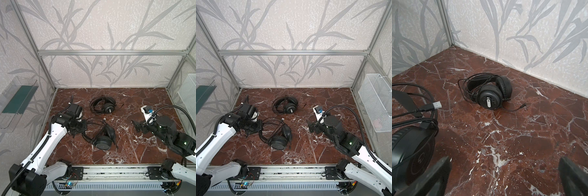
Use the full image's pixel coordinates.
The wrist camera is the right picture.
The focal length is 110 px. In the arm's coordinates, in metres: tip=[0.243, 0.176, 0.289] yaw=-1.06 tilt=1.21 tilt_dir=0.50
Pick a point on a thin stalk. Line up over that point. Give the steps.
Thin stalk: at (517, 108)
Going straight down, the gripper lands at: (498, 193)
Error right in the image: about 0.079 m
Error up in the image: about 0.272 m
Image right, in the arm's axes = (cos(yaw), sin(yaw)) = (cos(-1.06), sin(-1.06)) = (0.489, -0.872)
Image up, in the arm's axes = (-sin(yaw), cos(yaw)) = (0.872, 0.489)
Move = error right * image right + error up * image up = 0.079 * (0.489, -0.872) + 0.272 * (0.872, 0.489) = (0.276, 0.064) m
New position = tip + move = (0.243, 0.176) + (0.276, 0.064) = (0.519, 0.240) m
Length of the move = sqrt(0.276^2 + 0.064^2) = 0.283 m
Lined up before moving (within 0.02 m)? 0.283 >= 0.02, so no
